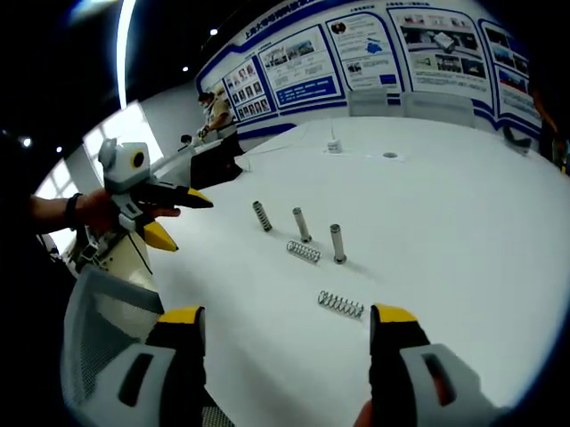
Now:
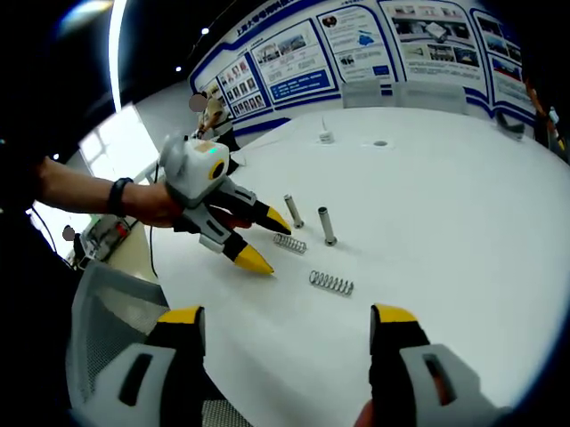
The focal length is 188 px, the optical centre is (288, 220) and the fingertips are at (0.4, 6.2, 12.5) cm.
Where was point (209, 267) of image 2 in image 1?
[212, 275]
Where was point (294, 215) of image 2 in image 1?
[302, 230]
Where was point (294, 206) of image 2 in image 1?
[303, 220]
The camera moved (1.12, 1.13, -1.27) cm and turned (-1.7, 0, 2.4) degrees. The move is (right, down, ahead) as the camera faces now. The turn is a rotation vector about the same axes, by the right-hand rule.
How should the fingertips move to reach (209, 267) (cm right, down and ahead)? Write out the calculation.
Match in image 1: (212, 275)
Lens distortion: small
Corrected for the turn = (212, 275) rotated by (1.7, 0, -2.4) degrees = (215, 272)
Disparity in x = 215 − 209 = 6 px, too small to triangulate
Depth ≈ 29.3 cm
Right of the camera ≈ -13.3 cm
Down from the camera ≈ 8.0 cm
From the fingertips = (right, down, depth) − fingertips = (-13.3, 8.0, 29.3) − (0.4, 6.2, 12.5) = (-13.7, 1.8, 16.8) cm
Between the fingers? no
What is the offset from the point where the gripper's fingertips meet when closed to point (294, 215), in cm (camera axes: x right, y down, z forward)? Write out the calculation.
Match in image 1: (302, 230)
Lens distortion: small
Corrected for the turn = (302, 230) rotated by (1.7, 0, -2.4) degrees = (302, 224)
Disparity in y = 224 − 215 = 9 px, too small to triangulate
Depth ≈ 28.2 cm
Right of the camera = (x − centre x) × depth / focal length = (294 − 288) × 28.2 / 188 = 0.9 cm
Down from the camera = (y − centre y) × depth / focal length = (215 − 220) × 28.2 / 188 = -0.8 cm
From the fingertips = (right, down, depth) − fingertips = (0.9, -0.8, 28.2) − (0.4, 6.2, 12.5) = (0.5, -7.0, 15.7) cm
Between the fingers? no
